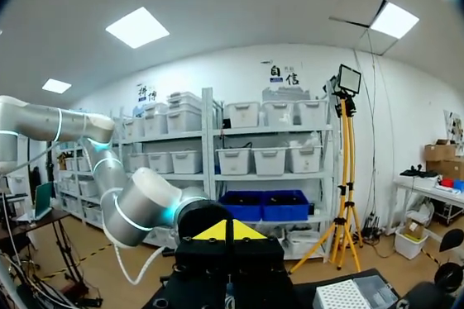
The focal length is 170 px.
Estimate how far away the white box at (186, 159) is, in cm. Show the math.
Actual size ≈ 22.5 cm
Edge pixels: (186, 150), (186, 173)
Size in pixels = 173 − 150 = 23 px
Depth = focal length × actual size / size in pixels = 170 × 22.5 / 23 = 166.3 cm
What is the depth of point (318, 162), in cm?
137.3
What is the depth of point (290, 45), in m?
1.915
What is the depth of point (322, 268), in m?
1.304
